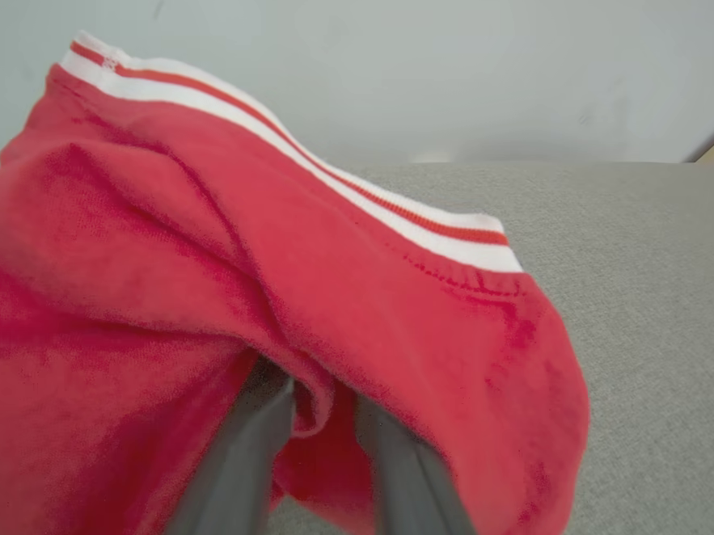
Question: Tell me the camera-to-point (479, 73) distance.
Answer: 52.0 cm

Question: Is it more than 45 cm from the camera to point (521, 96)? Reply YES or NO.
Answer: YES

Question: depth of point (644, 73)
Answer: 60.6 cm

